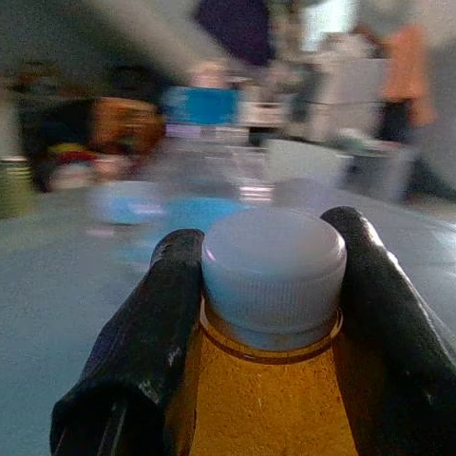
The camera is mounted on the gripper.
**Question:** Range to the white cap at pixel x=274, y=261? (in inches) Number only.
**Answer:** 2.7

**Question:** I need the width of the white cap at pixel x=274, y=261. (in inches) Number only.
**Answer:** 1.0

